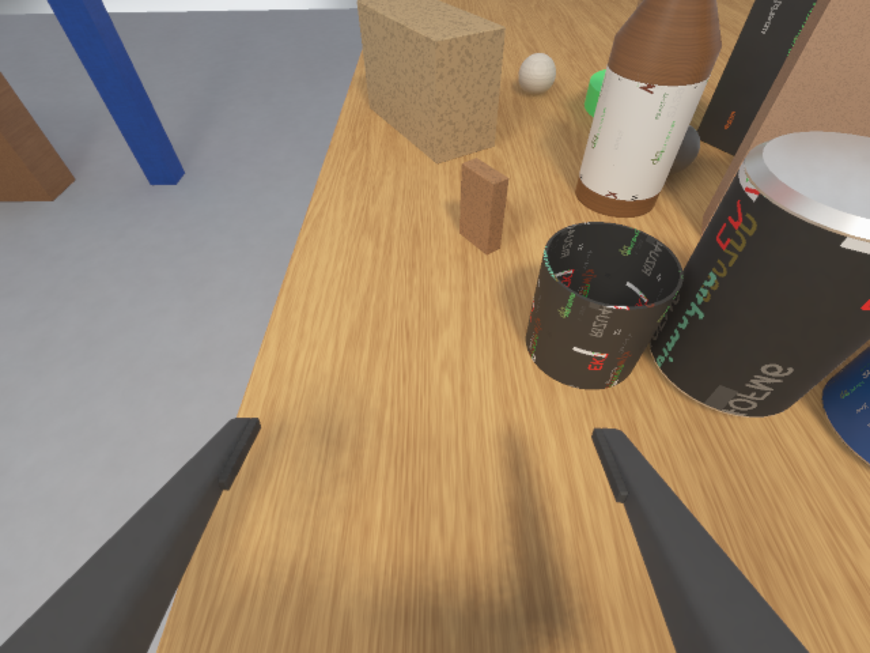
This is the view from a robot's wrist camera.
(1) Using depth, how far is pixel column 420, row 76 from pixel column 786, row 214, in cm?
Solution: 28.9
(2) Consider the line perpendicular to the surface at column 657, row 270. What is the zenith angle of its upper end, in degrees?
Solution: 90
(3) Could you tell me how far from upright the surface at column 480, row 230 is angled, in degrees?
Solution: 0
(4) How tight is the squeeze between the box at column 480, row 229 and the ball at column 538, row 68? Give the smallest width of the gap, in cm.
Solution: 24.4
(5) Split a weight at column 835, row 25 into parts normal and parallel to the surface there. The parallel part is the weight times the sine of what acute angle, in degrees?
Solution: 90
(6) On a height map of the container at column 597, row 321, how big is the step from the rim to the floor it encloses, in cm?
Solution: 5.3
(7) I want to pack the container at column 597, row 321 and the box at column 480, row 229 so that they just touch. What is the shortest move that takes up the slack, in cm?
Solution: 6.1
